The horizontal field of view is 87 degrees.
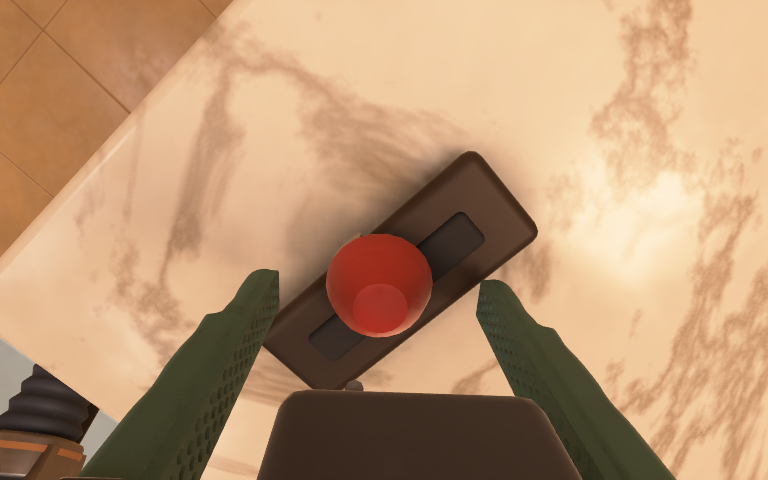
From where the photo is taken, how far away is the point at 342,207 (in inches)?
7.27

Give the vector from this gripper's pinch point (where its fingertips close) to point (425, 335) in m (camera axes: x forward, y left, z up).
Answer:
(0.039, -0.023, -0.026)

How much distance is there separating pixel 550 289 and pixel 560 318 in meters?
0.018

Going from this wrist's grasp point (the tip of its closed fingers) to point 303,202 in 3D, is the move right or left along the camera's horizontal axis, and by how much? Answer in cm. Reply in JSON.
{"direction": "left", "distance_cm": 3.4}

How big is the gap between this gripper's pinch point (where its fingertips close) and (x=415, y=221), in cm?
3.3

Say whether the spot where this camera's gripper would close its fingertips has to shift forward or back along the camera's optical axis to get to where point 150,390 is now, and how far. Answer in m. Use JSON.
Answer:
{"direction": "back", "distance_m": 0.075}

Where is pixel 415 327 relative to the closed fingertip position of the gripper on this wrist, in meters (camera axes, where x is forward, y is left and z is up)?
(0.018, -0.016, -0.018)

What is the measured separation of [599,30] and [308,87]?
0.394ft

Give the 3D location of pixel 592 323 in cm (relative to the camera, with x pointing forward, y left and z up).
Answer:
(20.7, -10.6, -4.2)

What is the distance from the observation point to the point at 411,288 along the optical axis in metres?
0.150

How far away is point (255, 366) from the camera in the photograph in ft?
0.687

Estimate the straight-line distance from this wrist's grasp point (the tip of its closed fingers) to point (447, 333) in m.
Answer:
0.058

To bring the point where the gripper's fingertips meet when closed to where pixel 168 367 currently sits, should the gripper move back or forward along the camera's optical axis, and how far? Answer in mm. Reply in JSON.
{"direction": "back", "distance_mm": 67}

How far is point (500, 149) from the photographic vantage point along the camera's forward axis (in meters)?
0.178

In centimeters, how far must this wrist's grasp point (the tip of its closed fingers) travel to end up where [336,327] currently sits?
2.8

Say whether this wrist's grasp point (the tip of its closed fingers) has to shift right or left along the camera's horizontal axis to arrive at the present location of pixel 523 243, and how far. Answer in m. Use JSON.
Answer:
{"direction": "right", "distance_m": 0.061}

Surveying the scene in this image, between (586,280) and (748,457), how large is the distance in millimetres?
160

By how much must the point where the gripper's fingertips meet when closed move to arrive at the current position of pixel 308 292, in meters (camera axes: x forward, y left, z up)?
(0.013, 0.032, -0.001)

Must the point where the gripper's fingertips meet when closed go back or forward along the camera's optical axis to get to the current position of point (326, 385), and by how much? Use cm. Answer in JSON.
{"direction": "forward", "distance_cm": 2.6}

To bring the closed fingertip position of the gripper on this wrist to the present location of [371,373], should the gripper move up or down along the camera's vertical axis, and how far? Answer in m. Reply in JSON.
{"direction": "down", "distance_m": 0.048}
